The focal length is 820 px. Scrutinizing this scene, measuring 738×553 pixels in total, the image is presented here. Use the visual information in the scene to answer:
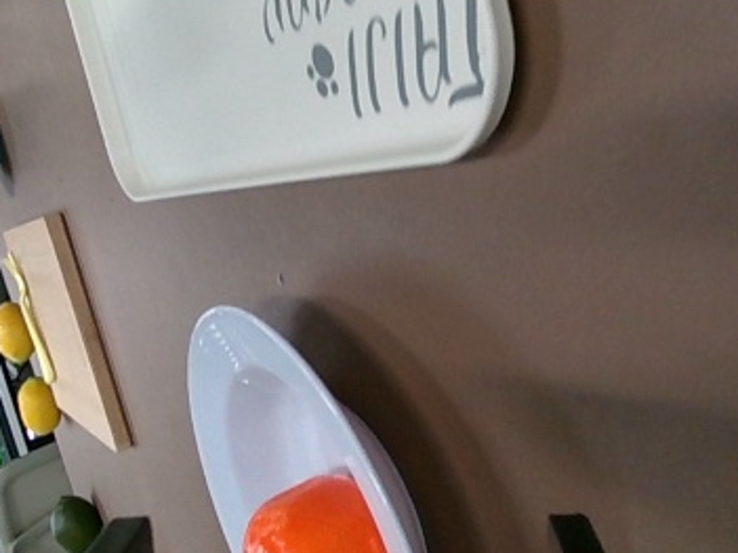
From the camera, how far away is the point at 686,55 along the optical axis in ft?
0.557

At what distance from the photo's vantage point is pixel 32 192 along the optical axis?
2.910 feet

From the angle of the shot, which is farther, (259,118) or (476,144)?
(259,118)

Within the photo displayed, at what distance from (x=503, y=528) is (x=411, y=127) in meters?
0.144

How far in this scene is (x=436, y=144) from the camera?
0.810ft

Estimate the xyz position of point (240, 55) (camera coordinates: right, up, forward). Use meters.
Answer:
(-0.055, 0.094, 0.347)

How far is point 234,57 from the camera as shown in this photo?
35.1 cm

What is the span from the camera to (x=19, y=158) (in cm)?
89.0

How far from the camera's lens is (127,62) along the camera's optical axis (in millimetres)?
475

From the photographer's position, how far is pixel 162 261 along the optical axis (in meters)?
0.547

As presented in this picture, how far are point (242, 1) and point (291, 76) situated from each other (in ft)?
0.144

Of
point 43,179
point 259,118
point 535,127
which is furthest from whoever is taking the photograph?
point 43,179

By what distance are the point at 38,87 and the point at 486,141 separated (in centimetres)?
58.7

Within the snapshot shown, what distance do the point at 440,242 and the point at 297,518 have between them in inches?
5.52

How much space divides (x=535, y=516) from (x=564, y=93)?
14.2 centimetres

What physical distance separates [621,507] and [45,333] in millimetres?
874

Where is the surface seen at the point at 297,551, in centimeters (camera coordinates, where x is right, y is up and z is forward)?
(-2.8, -11.0, 33.1)

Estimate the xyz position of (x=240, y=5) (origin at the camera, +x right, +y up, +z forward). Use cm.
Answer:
(-5.3, 11.2, 33.3)

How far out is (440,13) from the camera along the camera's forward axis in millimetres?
229

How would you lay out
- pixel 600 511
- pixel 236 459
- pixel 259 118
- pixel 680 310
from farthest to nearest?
pixel 236 459
pixel 259 118
pixel 600 511
pixel 680 310

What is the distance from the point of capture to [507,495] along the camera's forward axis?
279mm

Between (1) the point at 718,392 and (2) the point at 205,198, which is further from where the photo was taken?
(2) the point at 205,198
